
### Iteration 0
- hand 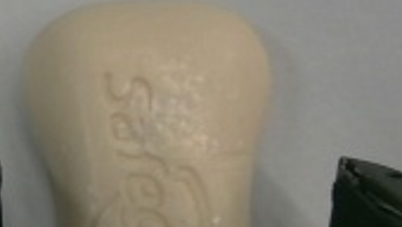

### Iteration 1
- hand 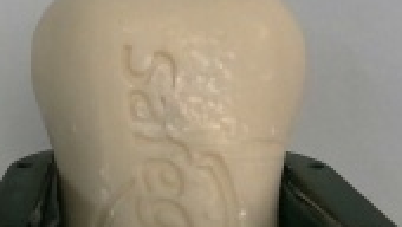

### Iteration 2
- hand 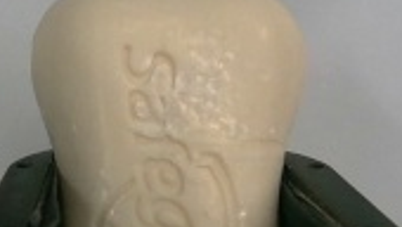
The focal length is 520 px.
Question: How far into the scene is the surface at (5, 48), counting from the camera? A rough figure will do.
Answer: The camera is 0.19 metres from the surface at (5, 48).

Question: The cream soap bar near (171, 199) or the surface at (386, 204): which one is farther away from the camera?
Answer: That would be the surface at (386, 204).

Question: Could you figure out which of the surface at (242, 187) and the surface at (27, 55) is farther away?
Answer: That would be the surface at (27, 55).

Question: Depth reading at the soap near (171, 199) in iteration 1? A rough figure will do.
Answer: The depth is 0.07 metres.

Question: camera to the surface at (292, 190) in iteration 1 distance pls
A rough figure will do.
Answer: Depth: 0.08 metres.

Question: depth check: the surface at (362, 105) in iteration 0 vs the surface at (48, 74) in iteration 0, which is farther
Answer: The more distant is the surface at (362, 105) in iteration 0.

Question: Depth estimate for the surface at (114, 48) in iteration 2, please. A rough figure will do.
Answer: 0.07 metres from the camera.

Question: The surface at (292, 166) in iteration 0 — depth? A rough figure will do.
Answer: Its depth is about 0.13 metres.

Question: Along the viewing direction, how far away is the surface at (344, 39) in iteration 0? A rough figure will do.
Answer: I'd say 0.14 metres.

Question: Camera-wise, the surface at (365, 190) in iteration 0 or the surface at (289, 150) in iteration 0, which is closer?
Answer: The surface at (365, 190) in iteration 0 is closer to the camera.

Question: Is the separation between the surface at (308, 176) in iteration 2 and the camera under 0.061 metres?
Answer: no

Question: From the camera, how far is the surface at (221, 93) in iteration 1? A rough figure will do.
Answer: Roughly 0.07 metres.

